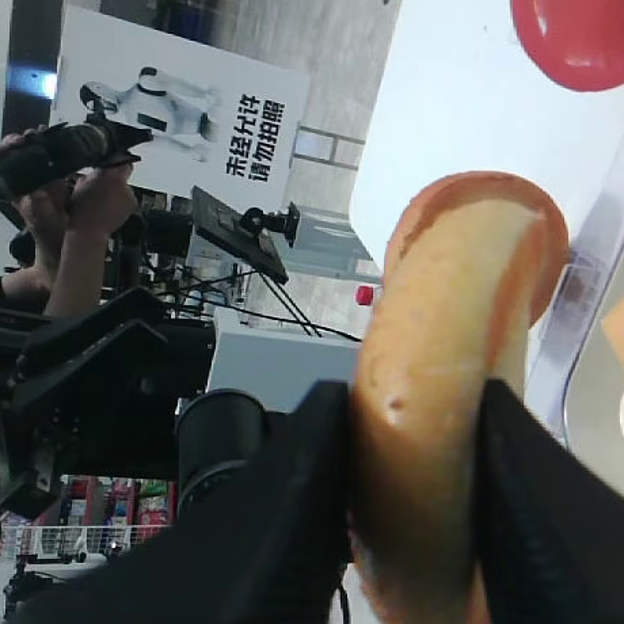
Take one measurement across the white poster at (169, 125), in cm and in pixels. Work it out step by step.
Actual span ≈ 68.9 cm
Edge pixels: (151, 189), (193, 42)
Apparent span = √((193 - 151)² + (189 - 42)²) = 153 px
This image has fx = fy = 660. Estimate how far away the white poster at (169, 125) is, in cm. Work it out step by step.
Distance = focal length · actual span / apparent span = 660 · 68.9 / 153 = 297.2 cm
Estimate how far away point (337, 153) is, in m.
3.573
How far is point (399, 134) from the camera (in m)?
0.639
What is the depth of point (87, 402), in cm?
36.4
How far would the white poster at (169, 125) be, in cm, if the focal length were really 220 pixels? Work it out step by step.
Distance = focal length · actual span / apparent span = 220 · 68.9 / 153 = 99.1 cm
